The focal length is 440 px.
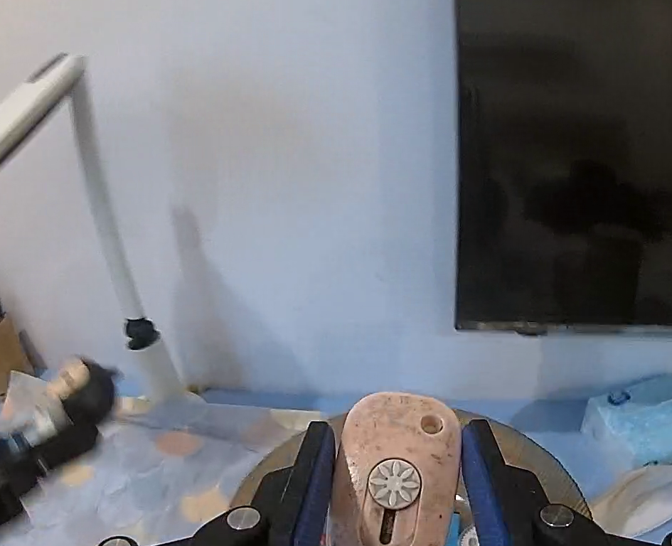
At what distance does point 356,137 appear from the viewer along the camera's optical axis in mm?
403

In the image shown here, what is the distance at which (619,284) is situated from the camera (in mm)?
293

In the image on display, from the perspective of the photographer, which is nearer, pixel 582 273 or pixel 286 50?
pixel 582 273

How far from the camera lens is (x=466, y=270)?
32.5 cm

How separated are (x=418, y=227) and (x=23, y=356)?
66.9cm

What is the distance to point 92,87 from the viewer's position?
43.5cm

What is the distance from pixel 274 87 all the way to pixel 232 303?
0.25 metres

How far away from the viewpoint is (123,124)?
44.6cm

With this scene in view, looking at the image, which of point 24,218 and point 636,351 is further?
point 24,218

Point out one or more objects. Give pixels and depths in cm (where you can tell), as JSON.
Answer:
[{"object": "gold bowl", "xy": [560, 493]}, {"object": "pink speckled tag", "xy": [392, 486], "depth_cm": 10.3}]

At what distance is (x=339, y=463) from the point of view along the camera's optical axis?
0.11 meters

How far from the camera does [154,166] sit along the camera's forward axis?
45.8 centimetres

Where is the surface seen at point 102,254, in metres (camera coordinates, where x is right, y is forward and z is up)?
(-0.308, 0.519, 0.030)

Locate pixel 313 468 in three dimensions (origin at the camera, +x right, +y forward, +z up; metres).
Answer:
(-0.006, 0.095, -0.045)

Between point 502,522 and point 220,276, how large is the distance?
45.4 centimetres

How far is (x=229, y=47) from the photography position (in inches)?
15.44

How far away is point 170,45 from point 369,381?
44.3 centimetres

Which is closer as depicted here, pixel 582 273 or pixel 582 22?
pixel 582 22
